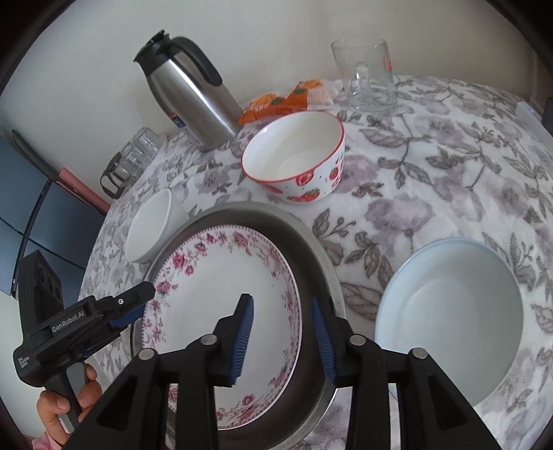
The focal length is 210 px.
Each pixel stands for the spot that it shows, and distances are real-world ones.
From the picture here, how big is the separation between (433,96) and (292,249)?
0.36 meters

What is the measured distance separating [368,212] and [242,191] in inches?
6.85

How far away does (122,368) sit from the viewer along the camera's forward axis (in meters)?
0.25

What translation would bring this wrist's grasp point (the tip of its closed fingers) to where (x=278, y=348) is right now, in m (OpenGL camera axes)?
(-0.003, -0.039, -0.011)

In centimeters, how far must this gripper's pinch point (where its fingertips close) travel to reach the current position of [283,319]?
2.8

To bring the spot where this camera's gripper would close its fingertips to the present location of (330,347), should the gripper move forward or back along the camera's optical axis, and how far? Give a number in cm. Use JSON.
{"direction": "back", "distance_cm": 5.2}

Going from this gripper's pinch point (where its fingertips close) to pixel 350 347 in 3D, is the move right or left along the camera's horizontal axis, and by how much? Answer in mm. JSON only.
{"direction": "right", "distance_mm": 26}

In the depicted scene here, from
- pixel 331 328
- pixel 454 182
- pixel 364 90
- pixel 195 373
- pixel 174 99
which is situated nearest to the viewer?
pixel 195 373

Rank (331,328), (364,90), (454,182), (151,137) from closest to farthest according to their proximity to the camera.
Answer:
1. (331,328)
2. (454,182)
3. (364,90)
4. (151,137)

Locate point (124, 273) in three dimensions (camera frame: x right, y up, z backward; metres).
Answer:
(-0.325, -0.062, -0.352)

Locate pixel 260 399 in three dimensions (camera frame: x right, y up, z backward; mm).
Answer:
(-15, -111, -122)

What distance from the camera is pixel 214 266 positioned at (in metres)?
0.21

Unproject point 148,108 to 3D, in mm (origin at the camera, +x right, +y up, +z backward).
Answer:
(-434, 441, -489)

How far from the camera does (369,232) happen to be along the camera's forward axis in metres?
0.19

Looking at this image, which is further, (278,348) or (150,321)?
(150,321)

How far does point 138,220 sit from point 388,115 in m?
0.42

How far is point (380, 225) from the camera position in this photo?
18.7 cm

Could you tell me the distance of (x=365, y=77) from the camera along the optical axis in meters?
0.19

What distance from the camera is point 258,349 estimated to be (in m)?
0.15

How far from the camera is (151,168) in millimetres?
510

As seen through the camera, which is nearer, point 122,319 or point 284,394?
point 284,394

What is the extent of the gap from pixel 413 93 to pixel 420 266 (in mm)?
325

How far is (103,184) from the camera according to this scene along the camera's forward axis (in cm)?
49.4

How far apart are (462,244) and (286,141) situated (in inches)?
8.95

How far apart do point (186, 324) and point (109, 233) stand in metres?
0.54

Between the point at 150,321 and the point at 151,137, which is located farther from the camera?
the point at 151,137

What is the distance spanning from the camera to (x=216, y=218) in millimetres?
201
